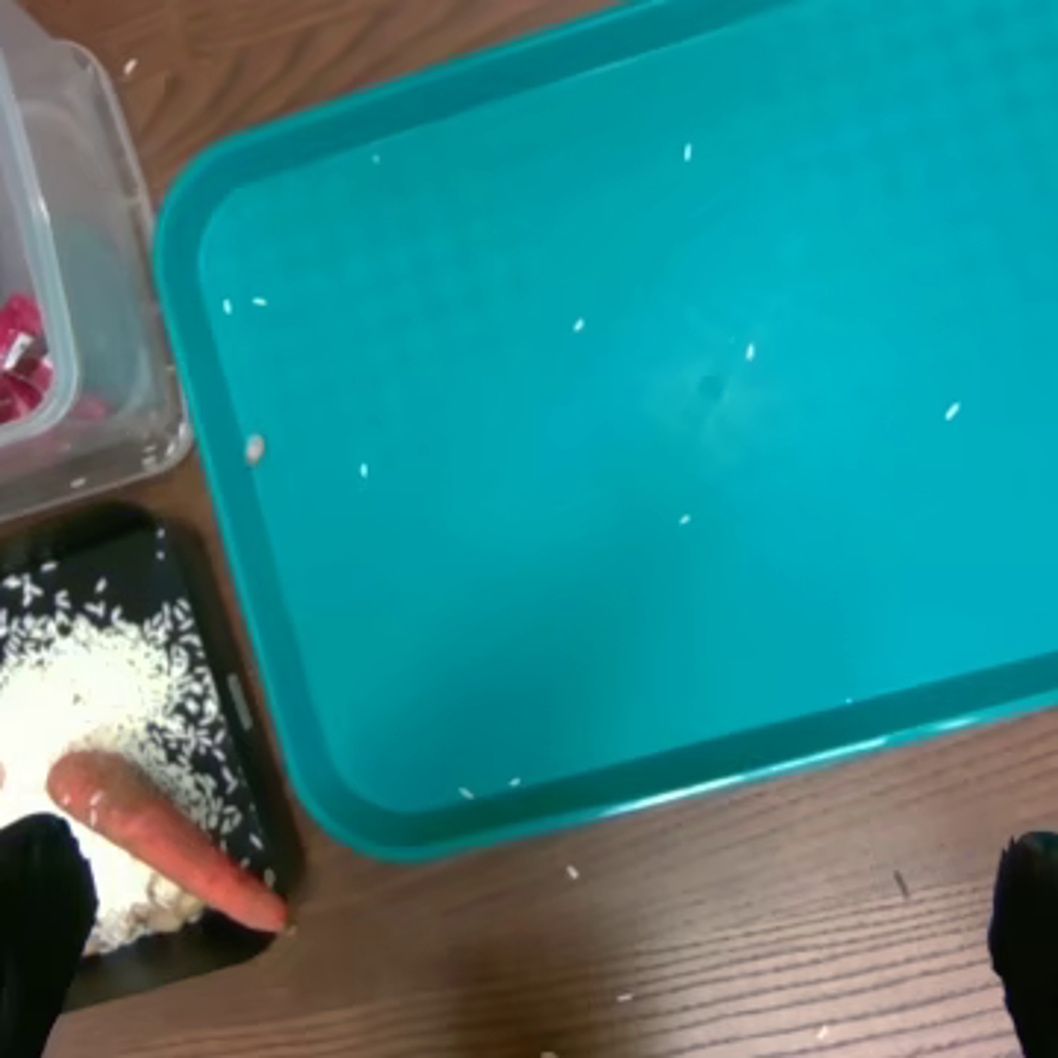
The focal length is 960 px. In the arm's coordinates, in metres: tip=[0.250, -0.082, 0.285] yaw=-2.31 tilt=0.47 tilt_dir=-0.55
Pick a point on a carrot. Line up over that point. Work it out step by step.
Carrot: at (101, 789)
Going straight down, the gripper lands at: (611, 622)
Offset right in the picture ≈ -0.201 m
Offset up in the picture ≈ -0.069 m
Picture right, in the arm's axes = (cos(yaw), sin(yaw)) = (cos(-2.31), sin(-2.31)) = (-0.674, -0.739)
Picture up, in the arm's axes = (-sin(yaw), cos(yaw)) = (0.739, -0.674)
Move = offset right × picture right + offset up × picture up = -0.201 × (-0.674, -0.739) + (-0.069) × (0.739, -0.674) = (0.084, 0.195) m
New position = tip + move = (0.250, -0.082) + (0.084, 0.195) = (0.334, 0.113) m
Distance to move = √(0.084² + 0.195²) = 0.212 m
Already lined up (within 0.02 m)? 0.212 ≥ 0.02, so no
